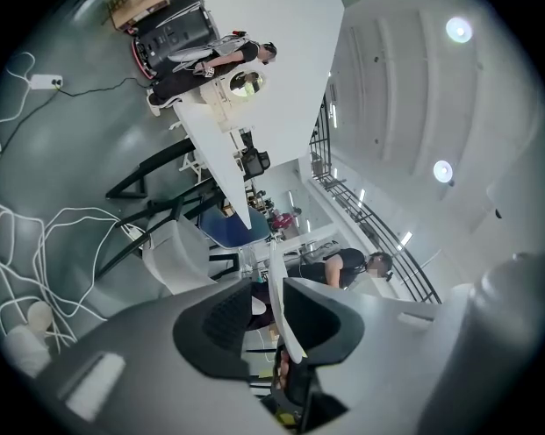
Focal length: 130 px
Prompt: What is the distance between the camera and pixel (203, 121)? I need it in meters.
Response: I'd estimate 0.49 meters.

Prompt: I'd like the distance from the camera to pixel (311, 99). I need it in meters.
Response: Roughly 1.93 meters from the viewpoint.

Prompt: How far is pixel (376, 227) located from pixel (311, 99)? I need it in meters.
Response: Around 3.59 meters, point to point.

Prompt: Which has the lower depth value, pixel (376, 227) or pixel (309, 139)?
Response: That's pixel (309, 139).

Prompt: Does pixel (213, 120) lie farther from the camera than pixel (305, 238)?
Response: No.

